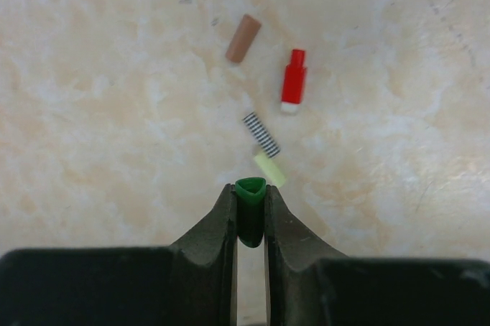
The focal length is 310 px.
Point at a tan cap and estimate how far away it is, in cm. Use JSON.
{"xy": [248, 28], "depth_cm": 19.9}
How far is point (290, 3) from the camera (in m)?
0.193
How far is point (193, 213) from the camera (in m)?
0.284
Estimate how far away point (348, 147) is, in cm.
21.3
